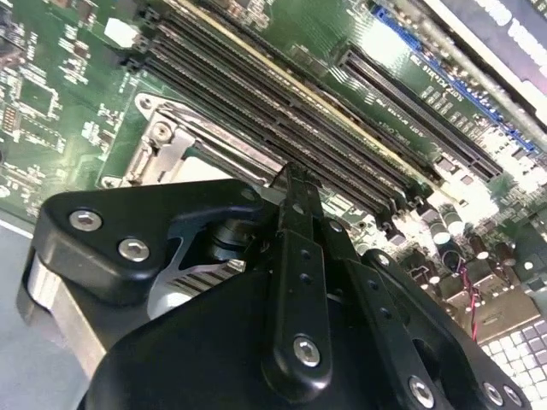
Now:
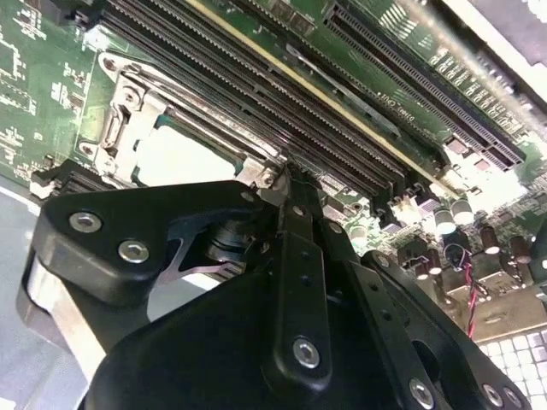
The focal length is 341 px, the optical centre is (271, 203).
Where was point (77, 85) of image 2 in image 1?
[109, 123]
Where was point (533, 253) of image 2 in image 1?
[516, 256]
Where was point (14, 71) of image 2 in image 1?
[50, 112]
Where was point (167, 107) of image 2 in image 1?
[196, 140]
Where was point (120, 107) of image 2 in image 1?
[150, 141]
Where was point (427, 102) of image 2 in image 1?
[421, 126]
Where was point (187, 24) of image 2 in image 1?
[219, 69]
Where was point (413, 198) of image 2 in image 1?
[414, 210]
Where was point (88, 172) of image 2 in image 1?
hidden
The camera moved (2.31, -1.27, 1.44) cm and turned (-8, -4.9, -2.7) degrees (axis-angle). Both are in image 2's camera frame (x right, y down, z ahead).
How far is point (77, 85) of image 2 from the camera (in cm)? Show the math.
In image 1: (109, 123)
Lens distortion: small
Corrected for the turn = (109, 123) rotated by (8, 4.9, 2.7) degrees = (142, 68)
Shift in x = 142 - 77 = 65 px
Pixels from centre = 142 - 271 = -129 px
Depth = (focal length · move right - pixels from centre · move ahead) / shift = (341 · 2.31 - (-129) · 1.44) / 65 = (787.71 - (-185.76)) / 65 = 973.47 / 65 = 15.0 cm
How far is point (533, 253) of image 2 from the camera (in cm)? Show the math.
In image 1: (516, 256)
Lens distortion: small
Corrected for the turn = (516, 256) rotated by (8, 4.9, 2.7) degrees = (557, 223)
Shift in y = 223 - 253 = -30 px
Pixels from centre = 223 - 203 = 20 px
Depth = (focal length · move down - pixels from centre · move ahead) / shift = (341 · (-1.27) - 20 · 1.44) / (-30) = (-433.07 - 28.8) / (-30) = -461.87 / (-30) = 15.4 cm
